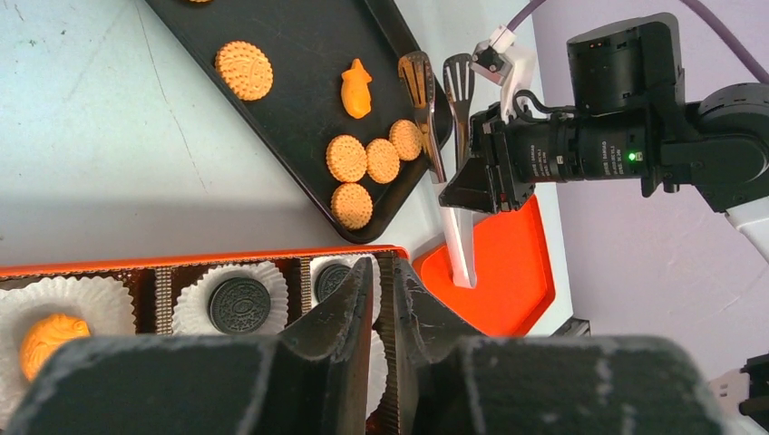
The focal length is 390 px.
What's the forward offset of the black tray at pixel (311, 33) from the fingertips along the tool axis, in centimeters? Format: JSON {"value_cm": 30.4}
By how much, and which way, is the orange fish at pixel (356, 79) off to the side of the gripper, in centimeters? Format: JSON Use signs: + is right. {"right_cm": -2.8}
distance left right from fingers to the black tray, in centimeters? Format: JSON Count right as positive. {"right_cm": -7.2}
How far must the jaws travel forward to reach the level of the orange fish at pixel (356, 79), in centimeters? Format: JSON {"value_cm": 28.7}
